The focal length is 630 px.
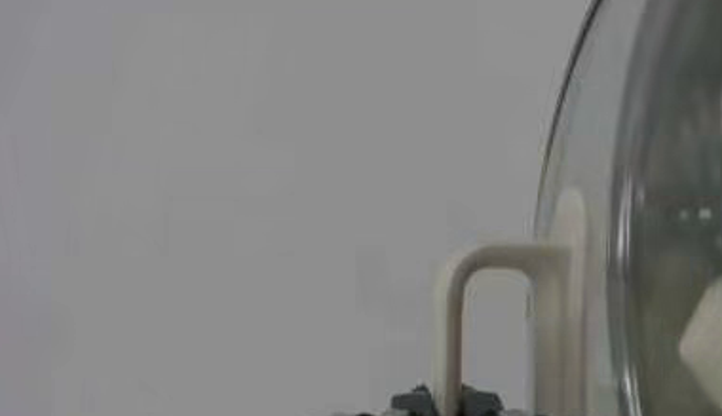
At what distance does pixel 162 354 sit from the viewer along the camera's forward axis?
1.679 ft

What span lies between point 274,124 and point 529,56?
22.3cm

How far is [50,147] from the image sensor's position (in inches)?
21.50

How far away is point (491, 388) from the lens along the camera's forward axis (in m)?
0.483

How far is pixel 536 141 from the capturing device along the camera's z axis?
1.689 ft

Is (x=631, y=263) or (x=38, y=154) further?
(x=38, y=154)

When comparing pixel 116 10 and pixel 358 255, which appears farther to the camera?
pixel 116 10

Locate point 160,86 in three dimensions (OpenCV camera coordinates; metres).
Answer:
(-0.166, -0.101, 0.549)

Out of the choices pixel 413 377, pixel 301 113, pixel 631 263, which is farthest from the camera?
pixel 301 113

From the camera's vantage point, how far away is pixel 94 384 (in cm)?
51.2

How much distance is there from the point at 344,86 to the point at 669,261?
320 mm

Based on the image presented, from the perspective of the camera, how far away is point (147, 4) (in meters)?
0.562

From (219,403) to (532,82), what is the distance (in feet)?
1.206

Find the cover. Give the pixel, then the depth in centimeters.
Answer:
(702, 141), 28.5 centimeters

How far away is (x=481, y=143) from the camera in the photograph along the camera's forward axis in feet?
1.701

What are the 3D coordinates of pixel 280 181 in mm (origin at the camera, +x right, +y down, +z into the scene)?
(-65, -21, 529)

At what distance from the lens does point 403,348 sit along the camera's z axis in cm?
49.4

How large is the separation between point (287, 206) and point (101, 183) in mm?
155
